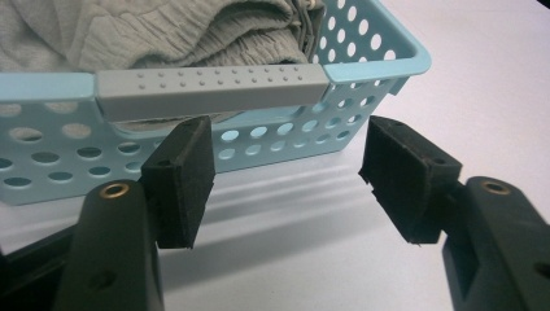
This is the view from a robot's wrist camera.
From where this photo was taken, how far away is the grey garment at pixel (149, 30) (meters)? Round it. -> 0.16 m
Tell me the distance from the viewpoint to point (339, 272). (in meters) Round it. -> 0.15 m
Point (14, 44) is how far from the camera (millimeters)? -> 145 mm
